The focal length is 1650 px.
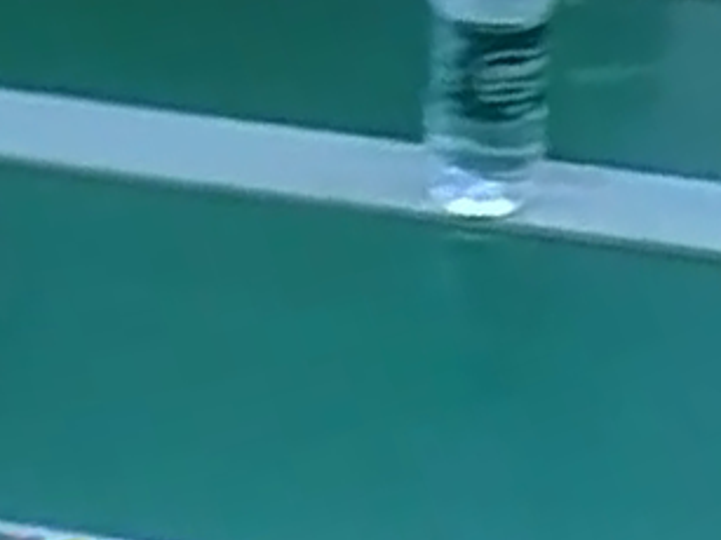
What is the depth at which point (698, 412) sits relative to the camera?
1.05 m

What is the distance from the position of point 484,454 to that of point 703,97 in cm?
34.2

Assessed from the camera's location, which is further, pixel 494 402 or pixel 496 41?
pixel 494 402

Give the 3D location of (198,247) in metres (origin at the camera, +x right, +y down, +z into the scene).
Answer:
(-0.099, -0.014, 1.049)

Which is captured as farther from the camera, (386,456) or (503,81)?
(386,456)

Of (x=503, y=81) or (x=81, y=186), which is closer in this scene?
(x=503, y=81)

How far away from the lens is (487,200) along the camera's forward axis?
973mm

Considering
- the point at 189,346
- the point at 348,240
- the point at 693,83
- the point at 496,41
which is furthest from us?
the point at 693,83

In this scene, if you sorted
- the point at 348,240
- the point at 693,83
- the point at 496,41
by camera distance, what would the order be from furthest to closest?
1. the point at 693,83
2. the point at 348,240
3. the point at 496,41

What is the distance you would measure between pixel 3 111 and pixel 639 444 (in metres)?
0.48

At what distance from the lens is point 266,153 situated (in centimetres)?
107.1

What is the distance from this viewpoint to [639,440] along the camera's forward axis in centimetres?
108.2

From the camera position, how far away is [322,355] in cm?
109.1

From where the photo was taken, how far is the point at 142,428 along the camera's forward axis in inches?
45.56

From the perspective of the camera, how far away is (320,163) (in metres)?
1.06

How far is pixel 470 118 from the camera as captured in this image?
3.126 feet

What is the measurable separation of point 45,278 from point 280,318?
15.2 centimetres

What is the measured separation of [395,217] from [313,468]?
0.802ft

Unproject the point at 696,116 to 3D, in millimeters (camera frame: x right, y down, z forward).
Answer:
(262, -120, 1269)

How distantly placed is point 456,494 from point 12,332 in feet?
1.04

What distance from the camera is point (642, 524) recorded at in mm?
1127

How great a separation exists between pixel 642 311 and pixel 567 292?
0.05 metres

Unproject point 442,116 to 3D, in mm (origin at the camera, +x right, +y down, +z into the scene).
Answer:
(48, -89, 961)
